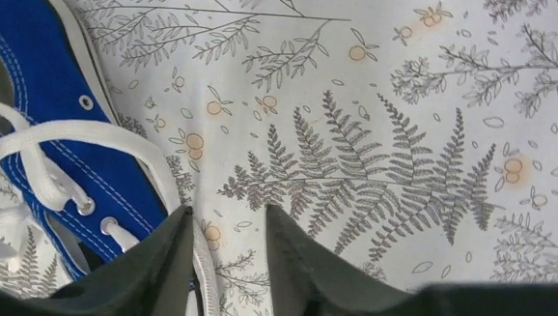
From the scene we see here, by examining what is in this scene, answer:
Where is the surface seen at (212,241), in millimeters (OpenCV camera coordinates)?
(-43, 54, 266)

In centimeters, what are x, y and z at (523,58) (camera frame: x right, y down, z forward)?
(12.9, -5.3, 23.6)

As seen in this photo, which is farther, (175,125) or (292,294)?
(175,125)

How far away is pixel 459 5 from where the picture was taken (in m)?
0.234

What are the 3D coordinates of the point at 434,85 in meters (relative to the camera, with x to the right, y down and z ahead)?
(0.085, -0.040, 0.242)

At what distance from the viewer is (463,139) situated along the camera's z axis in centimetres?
24.5

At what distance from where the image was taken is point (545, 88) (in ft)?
0.781

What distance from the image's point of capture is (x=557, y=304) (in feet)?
0.115

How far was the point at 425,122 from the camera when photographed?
245 mm

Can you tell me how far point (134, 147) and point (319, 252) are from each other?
134mm

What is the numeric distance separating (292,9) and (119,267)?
0.633 ft

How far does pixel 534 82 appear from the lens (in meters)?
0.238

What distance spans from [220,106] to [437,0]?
13.2 cm

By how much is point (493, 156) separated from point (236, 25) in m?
0.163

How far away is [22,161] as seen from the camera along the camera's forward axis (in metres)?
0.175

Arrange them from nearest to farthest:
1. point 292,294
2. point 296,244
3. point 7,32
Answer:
point 292,294
point 296,244
point 7,32

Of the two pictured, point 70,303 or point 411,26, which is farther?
point 411,26

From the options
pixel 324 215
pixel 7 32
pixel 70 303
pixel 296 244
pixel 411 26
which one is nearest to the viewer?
pixel 70 303

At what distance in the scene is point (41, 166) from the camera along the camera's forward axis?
0.578 ft

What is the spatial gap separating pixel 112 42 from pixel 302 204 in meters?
0.155

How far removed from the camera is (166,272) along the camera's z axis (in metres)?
0.086

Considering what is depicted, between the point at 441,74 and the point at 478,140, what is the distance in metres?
0.042

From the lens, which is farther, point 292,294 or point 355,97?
point 355,97
